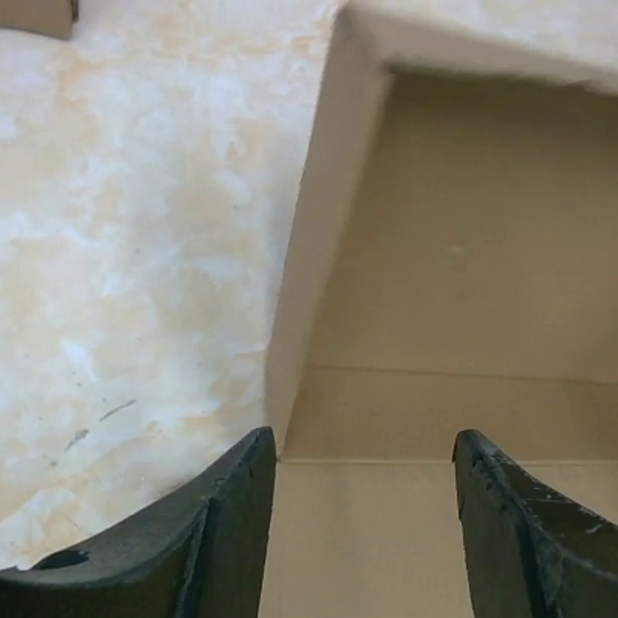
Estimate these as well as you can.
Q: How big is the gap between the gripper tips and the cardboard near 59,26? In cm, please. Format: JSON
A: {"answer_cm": 34.7}
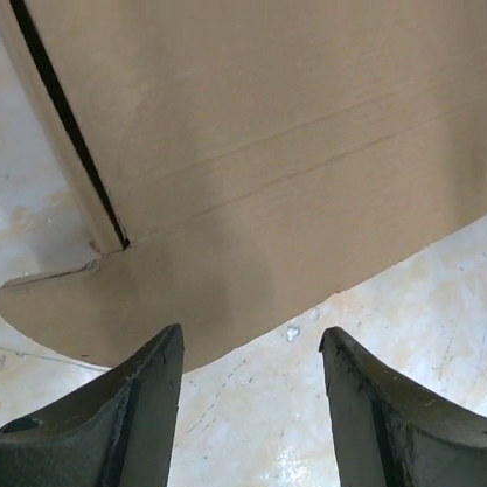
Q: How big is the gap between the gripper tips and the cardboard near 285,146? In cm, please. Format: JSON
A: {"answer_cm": 7.4}
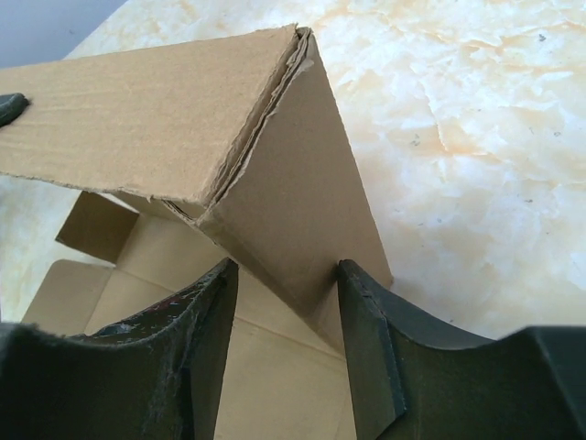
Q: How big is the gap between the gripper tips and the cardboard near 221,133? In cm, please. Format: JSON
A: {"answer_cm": 7.7}
